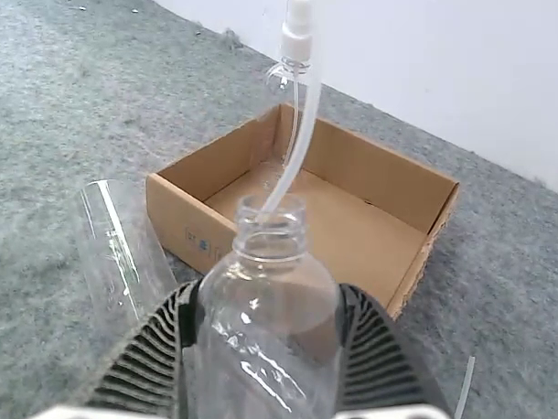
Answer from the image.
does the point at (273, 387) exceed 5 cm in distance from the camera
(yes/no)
Yes
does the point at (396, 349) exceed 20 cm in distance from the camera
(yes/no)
No
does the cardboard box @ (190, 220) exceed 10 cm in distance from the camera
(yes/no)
Yes
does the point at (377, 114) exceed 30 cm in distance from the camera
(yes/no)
Yes
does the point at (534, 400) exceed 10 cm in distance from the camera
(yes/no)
Yes
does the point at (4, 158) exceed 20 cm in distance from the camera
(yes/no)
Yes
